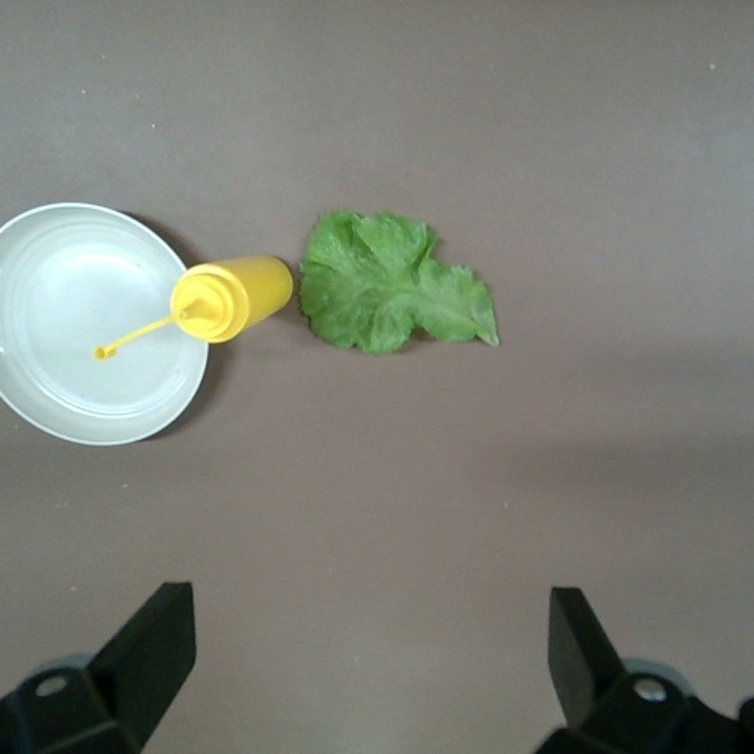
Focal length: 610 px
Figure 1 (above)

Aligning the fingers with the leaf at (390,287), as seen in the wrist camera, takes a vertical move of 3.8 inches up.
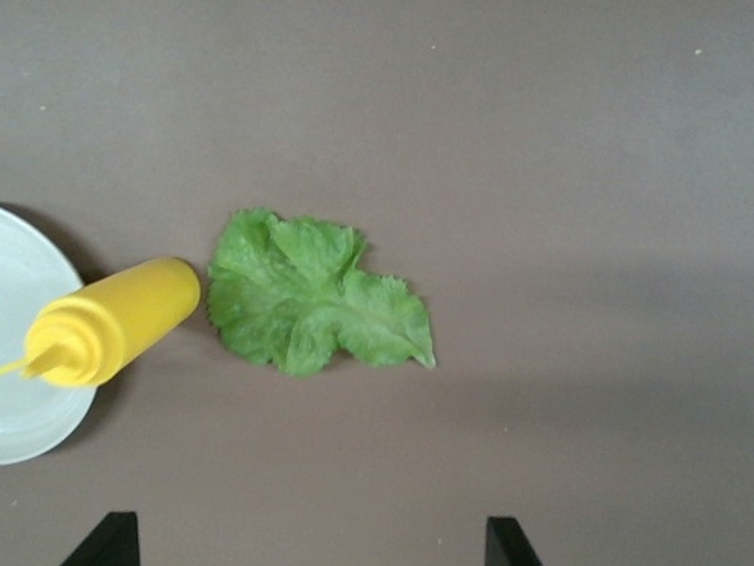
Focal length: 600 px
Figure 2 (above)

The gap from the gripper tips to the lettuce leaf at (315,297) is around 10.2 inches.
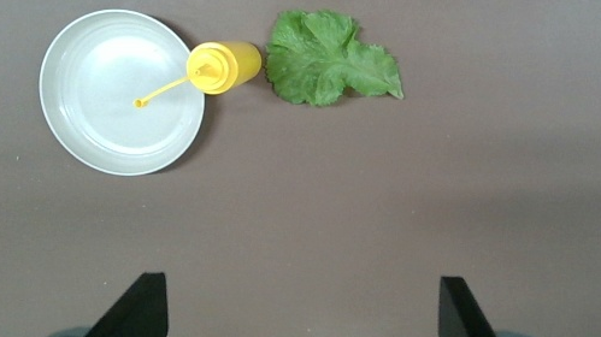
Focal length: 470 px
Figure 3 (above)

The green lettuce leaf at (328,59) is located 16.0 inches from the end effector's fingertips.
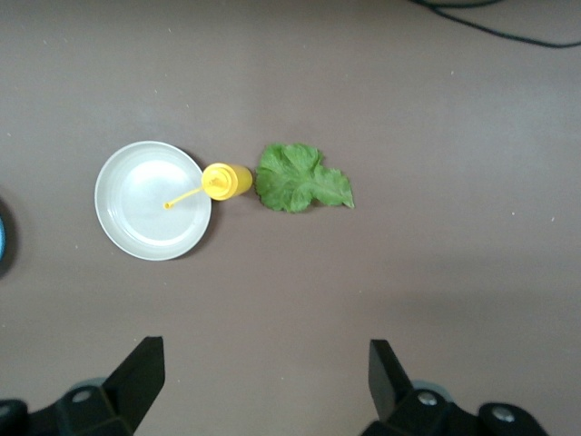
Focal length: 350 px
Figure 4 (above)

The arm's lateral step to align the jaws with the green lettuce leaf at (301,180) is 1.2 inches to the right.
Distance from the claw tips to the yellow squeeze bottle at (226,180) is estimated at 12.2 inches.
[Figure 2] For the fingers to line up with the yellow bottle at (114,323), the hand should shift 4.3 inches to the left.
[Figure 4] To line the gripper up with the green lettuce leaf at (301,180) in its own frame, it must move 3.0 inches up.
